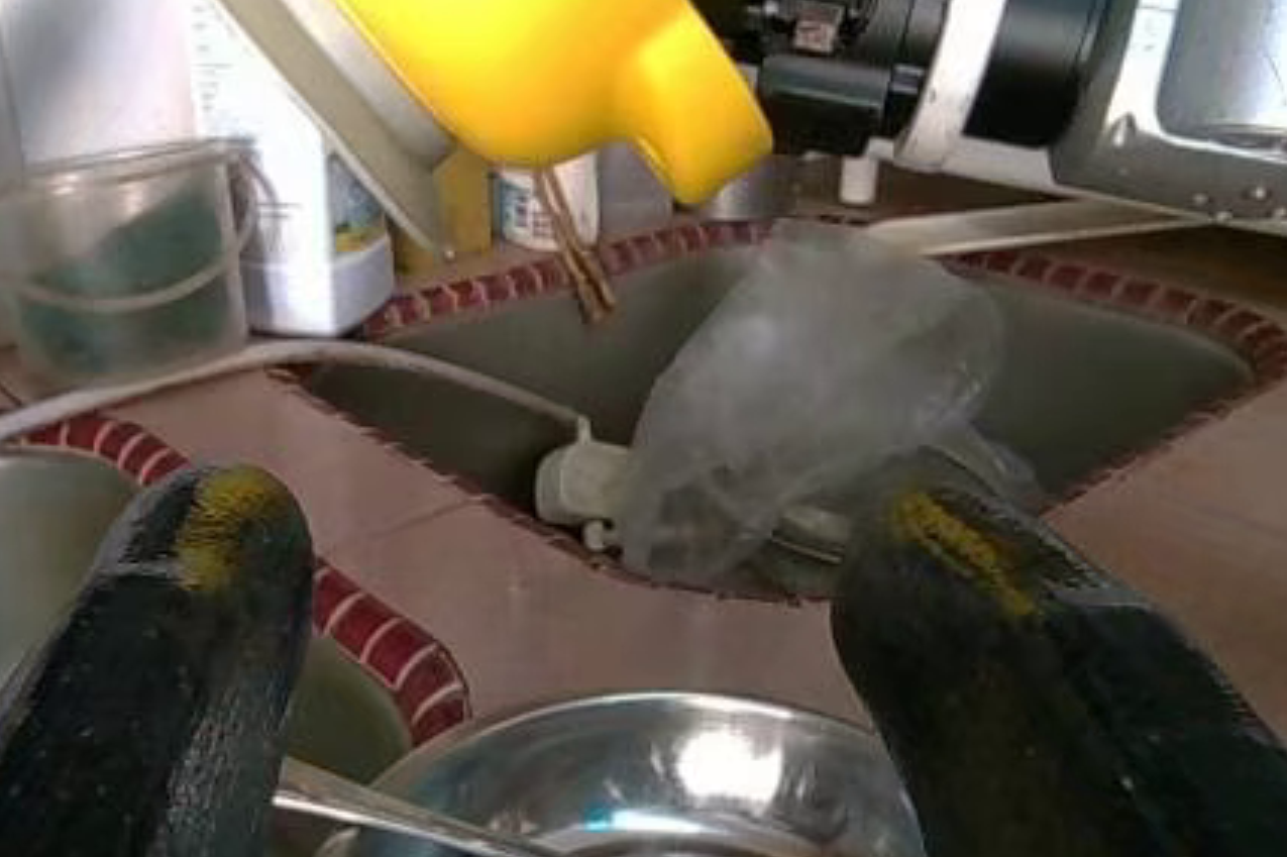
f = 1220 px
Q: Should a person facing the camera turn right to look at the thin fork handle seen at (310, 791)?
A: Yes
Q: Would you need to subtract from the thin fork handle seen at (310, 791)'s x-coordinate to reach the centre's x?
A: No
